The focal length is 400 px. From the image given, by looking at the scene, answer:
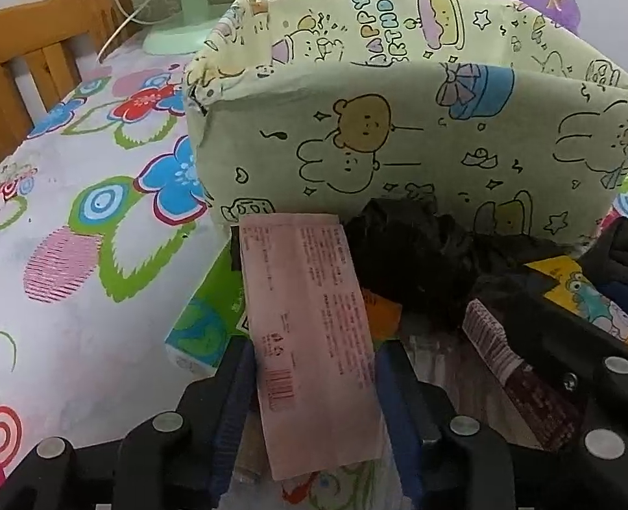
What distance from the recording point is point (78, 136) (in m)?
0.30

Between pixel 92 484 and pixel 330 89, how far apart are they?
125mm

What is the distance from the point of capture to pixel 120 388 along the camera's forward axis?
154mm

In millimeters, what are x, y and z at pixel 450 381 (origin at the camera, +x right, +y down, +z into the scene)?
(54, 50, 146)

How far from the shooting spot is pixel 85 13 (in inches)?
18.98

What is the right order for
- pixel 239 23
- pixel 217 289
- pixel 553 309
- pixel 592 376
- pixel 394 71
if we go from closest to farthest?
pixel 592 376 → pixel 553 309 → pixel 394 71 → pixel 217 289 → pixel 239 23

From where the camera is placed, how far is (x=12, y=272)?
200 mm

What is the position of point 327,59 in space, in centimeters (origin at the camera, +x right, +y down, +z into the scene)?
(0.9, -13.5, 25.3)

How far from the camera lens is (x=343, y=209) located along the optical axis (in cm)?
16.2

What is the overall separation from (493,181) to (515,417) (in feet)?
0.32

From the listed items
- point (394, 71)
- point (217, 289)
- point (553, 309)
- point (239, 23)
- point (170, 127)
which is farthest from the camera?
point (170, 127)

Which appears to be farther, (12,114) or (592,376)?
(12,114)

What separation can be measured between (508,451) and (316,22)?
0.851 ft

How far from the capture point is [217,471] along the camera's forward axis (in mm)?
70

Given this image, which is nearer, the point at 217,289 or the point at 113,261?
the point at 217,289

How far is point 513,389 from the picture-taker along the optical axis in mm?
106

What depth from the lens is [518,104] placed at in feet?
0.41

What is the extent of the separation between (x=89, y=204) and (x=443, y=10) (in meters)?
0.27

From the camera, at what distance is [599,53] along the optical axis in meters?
0.15

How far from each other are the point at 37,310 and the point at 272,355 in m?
0.15

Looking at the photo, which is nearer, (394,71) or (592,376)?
(592,376)

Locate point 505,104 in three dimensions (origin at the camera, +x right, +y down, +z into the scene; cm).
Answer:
(6.9, -5.3, 12.4)
